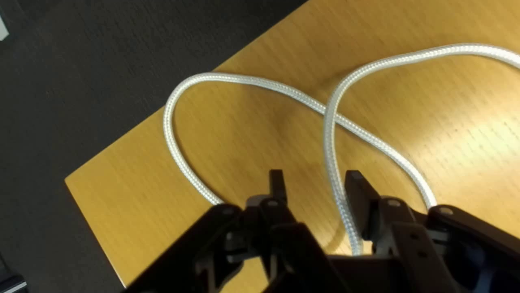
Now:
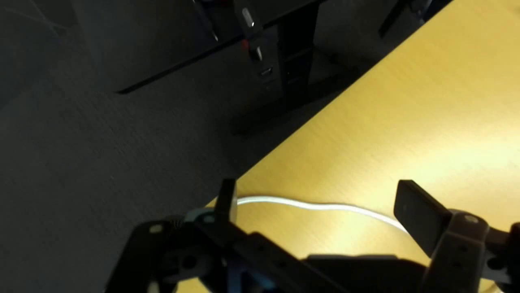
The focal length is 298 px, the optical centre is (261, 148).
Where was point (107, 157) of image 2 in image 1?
[140, 77]
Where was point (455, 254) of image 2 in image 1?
on the gripper
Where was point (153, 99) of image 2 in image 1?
[191, 16]
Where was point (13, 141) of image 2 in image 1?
[52, 50]
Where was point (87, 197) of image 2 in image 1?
[120, 116]
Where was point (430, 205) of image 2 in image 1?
on the gripper
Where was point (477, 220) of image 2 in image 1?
on the gripper
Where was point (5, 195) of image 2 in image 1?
[45, 104]
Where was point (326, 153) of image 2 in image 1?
out of view
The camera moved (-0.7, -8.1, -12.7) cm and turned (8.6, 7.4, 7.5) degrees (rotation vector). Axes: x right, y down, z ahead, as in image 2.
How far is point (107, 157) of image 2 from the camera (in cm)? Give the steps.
Match in image 1: (140, 77)
Lens distortion: small
Corrected for the turn = (140, 77) rotated by (-8.6, -7.4, -7.5) degrees = (90, 139)
Parallax in y = 139 - 157 = -18 px
Pixels from centre = 139 - 148 = -9 px
Depth = (focal length * move down - pixels from centre * move ahead) / parallax = (298 * (-8.1) - (-9) * (-12.7)) / (-18) = (-2413.8 - 114.3) / (-18) = -2528.1 / (-18) = 140.4 cm
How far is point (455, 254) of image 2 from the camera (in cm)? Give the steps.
Match in image 1: it moves with the camera, so can't triangulate
Depth: about 8.8 cm
